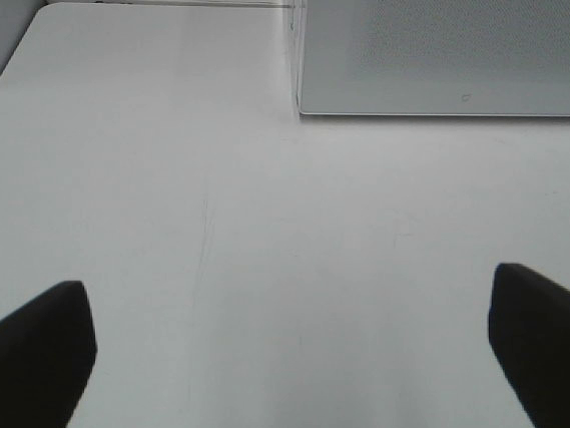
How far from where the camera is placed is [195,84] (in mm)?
581

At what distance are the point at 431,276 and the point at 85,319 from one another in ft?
1.129

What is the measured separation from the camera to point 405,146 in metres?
0.516

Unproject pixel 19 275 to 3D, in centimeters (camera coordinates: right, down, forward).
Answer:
(-21.6, 4.9, 41.5)

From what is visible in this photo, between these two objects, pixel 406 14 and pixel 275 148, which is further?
pixel 275 148

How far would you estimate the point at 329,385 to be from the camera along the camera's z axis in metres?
0.360

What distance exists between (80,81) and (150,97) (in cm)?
9.1

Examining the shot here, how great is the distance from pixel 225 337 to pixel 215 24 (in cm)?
45.4

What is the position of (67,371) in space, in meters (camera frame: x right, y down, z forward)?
(-0.047, 0.034, 0.111)

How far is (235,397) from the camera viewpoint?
35.5 cm

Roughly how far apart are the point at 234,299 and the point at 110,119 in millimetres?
264

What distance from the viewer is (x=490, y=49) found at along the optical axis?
476 mm

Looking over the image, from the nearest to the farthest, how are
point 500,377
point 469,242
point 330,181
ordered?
point 500,377
point 469,242
point 330,181

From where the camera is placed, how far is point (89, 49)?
2.046 ft

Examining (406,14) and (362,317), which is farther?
(406,14)

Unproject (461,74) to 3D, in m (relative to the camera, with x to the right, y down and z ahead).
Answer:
(0.180, -0.142, 0.498)

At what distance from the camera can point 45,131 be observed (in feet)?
1.722

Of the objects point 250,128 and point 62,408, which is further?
point 250,128

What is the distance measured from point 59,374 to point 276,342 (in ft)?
0.927

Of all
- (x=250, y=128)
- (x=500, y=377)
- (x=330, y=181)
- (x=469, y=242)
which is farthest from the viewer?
(x=250, y=128)

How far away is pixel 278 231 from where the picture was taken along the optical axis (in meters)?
0.446

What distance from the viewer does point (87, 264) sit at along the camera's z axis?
0.423 metres

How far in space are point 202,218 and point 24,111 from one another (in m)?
0.256
